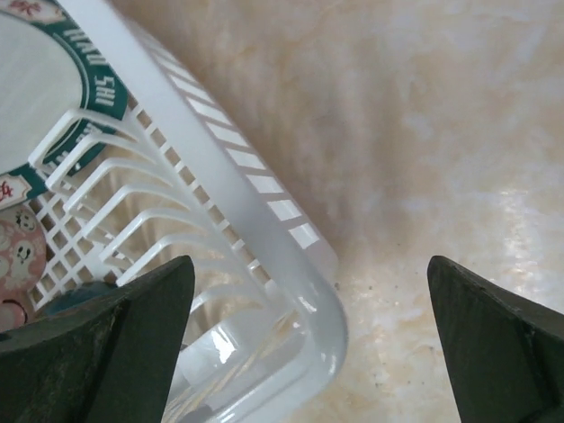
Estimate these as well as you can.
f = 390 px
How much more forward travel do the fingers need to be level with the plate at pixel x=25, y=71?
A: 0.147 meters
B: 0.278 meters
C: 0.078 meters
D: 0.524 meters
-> A
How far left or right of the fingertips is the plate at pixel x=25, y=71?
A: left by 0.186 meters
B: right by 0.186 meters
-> A
